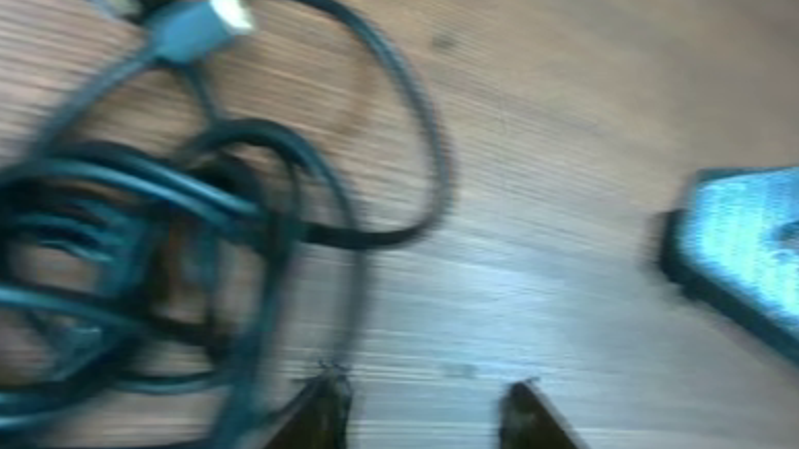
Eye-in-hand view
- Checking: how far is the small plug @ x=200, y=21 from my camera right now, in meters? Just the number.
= 0.19
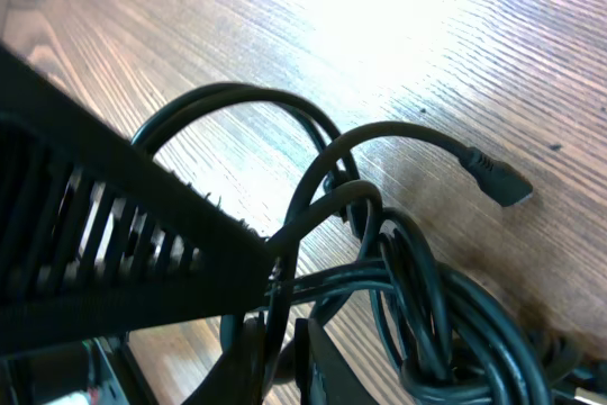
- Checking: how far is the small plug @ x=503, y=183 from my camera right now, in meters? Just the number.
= 0.17
